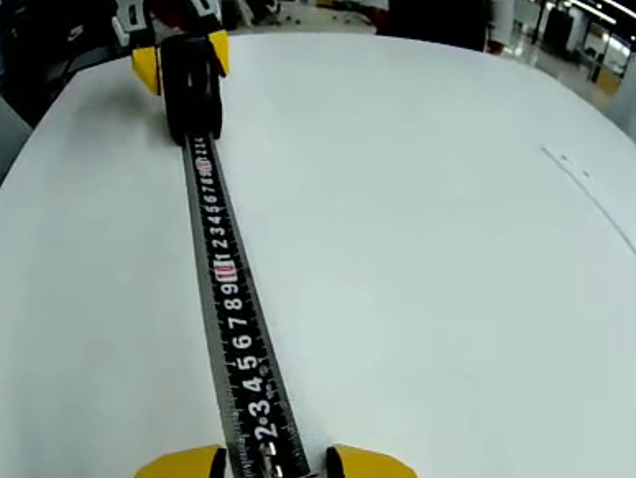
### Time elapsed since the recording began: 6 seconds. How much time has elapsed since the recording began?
6 seconds

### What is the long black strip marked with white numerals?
The blade of a tape measure

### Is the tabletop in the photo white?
Yes, the tabletop is white.

### What depth does the camera see the blade at (232,303) at? No need to be exact.
16 cm

### From where the camera stands, is pixel (288,15) or pixel (500,283) closer?
Pixel (500,283)

### Tell me if pixel (18,250) is nearer to the camera than 10 cm. Write 1 for yes and 0 for no.
0

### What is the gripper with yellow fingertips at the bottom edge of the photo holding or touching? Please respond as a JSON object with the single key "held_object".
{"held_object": "end of a tape measure"}

